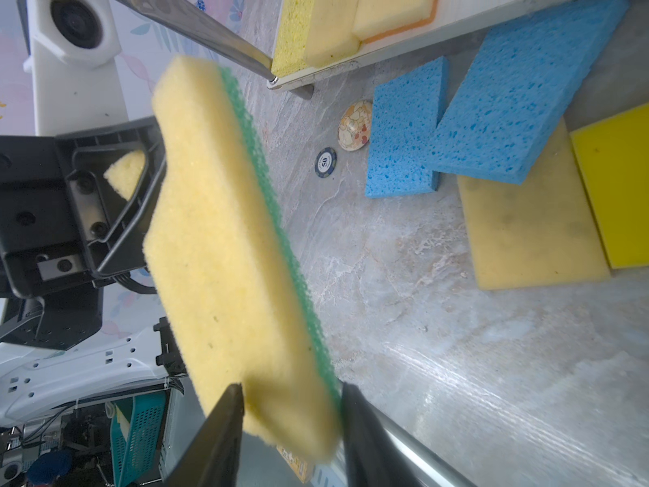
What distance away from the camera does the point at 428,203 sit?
0.935ft

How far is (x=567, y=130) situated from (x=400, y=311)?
0.605ft

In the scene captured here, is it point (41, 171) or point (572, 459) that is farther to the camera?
point (572, 459)

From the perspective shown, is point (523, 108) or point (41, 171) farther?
point (523, 108)

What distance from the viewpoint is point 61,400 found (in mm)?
325

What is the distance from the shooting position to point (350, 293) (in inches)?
13.41

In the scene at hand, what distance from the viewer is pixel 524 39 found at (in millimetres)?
222

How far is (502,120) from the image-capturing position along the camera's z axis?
21.3 cm

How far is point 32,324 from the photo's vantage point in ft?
0.635

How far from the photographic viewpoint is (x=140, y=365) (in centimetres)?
35.5

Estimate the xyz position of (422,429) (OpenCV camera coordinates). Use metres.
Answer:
(0.089, 0.164, 0.269)

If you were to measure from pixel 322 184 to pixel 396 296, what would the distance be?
0.179m

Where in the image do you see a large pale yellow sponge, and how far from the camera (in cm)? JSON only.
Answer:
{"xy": [529, 235], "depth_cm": 21.1}

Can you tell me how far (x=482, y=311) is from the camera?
0.806 feet

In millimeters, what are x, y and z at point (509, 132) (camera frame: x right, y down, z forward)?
(126, -72, 207)

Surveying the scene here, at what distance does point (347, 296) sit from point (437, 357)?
0.378ft

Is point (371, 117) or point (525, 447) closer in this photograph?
point (525, 447)

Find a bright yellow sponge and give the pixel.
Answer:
(647, 181)

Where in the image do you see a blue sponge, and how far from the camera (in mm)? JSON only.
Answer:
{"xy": [402, 135], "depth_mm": 296}
